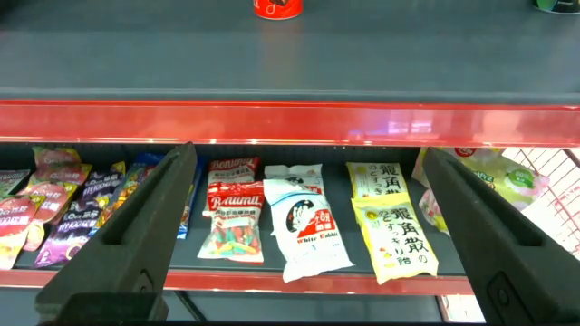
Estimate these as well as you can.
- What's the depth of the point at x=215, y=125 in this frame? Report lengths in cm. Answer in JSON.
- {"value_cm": 27.3}
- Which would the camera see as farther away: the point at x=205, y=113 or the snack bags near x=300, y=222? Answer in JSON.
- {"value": "snack bags near x=300, y=222"}
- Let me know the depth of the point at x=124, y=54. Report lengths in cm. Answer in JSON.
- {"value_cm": 32.7}
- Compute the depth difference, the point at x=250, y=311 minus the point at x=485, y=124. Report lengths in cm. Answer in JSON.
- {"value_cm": 60.9}
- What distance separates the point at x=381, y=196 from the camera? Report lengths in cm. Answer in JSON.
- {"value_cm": 67.0}
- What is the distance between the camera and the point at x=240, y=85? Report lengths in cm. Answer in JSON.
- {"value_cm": 27.7}
